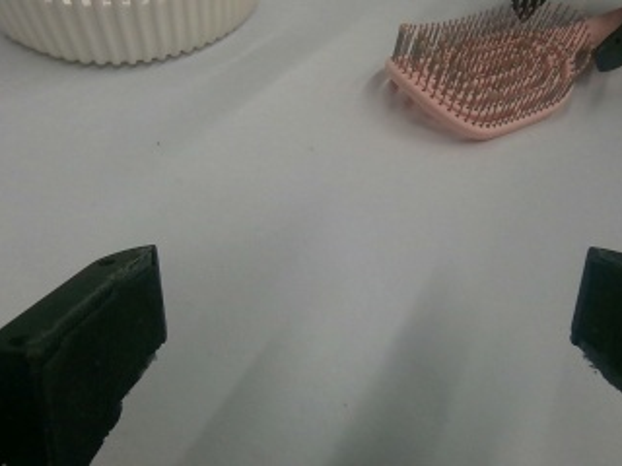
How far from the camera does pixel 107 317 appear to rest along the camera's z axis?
2.86 inches

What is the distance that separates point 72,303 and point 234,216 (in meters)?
0.102

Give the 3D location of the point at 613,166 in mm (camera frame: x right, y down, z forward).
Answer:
(159, -35, 213)

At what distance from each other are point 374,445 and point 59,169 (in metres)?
0.156

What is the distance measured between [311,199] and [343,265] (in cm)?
3.4

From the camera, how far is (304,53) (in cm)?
24.3

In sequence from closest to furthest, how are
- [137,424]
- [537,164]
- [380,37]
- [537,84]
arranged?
[137,424]
[537,164]
[537,84]
[380,37]

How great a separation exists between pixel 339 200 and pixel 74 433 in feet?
0.430

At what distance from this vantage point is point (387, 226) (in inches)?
6.81

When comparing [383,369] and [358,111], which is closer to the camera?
[383,369]

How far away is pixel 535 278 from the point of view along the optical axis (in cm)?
16.5

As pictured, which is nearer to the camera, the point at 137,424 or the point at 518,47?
the point at 137,424

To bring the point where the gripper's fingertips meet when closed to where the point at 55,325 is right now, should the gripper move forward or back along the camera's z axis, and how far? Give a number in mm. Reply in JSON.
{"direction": "back", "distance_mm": 51}

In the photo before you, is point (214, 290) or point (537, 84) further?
point (537, 84)

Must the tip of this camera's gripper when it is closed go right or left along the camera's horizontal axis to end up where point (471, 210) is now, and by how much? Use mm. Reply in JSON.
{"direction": "right", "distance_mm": 56}

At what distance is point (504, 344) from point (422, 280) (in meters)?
0.036

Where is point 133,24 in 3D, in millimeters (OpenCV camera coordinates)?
(-80, -95, 194)

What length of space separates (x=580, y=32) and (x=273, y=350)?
264mm

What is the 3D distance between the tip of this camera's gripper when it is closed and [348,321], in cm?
4.0

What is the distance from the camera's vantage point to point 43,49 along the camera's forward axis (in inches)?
8.06

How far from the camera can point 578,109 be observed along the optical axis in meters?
0.241

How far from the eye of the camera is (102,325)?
0.071 metres

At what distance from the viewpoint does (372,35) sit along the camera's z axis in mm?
265

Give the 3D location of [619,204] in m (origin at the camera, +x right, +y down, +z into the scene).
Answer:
(0.149, -0.014, 0.196)

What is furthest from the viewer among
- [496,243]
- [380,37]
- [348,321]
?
[380,37]

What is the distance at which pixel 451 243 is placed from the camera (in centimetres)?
17.1

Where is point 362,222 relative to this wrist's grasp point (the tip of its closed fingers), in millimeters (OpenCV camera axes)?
(6, -12, 60)
